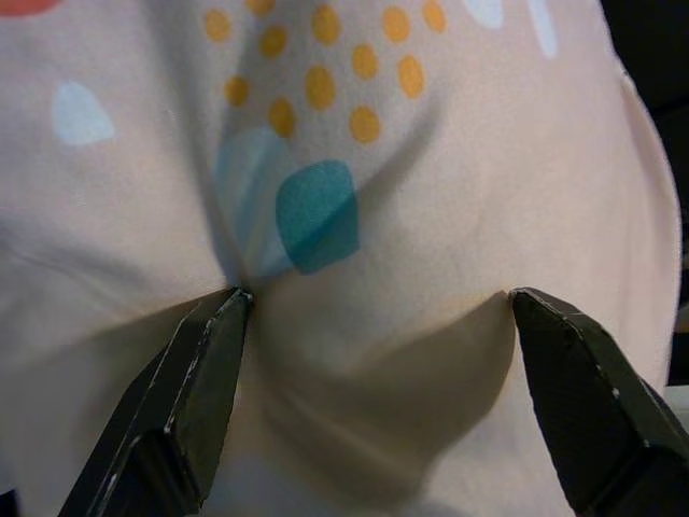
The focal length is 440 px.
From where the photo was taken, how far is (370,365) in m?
0.10

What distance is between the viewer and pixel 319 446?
10.3cm

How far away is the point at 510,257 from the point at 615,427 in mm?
47

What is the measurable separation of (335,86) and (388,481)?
8.9 cm

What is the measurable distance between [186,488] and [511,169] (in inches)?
3.91

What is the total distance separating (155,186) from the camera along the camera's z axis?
0.298 feet

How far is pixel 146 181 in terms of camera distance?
0.296ft

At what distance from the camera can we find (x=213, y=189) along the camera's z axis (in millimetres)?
94

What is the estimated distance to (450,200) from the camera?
9.6 cm

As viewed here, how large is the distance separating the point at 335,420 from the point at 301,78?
7.5 centimetres

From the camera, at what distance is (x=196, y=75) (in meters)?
0.09

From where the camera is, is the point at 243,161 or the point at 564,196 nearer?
the point at 243,161

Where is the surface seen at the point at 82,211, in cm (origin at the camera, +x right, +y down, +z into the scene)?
(-5.2, -0.9, 8.6)

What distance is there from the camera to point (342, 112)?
0.09m

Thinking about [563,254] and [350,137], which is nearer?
[350,137]

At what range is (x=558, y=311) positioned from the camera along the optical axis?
0.09 m

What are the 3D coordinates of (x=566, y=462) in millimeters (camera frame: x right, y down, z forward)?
(41, 38, 82)

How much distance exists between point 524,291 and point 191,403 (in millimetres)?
77

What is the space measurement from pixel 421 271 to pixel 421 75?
0.135 feet

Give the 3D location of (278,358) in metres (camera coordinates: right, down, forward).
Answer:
(-0.016, 0.023, 0.101)

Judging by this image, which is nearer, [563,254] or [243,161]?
[243,161]
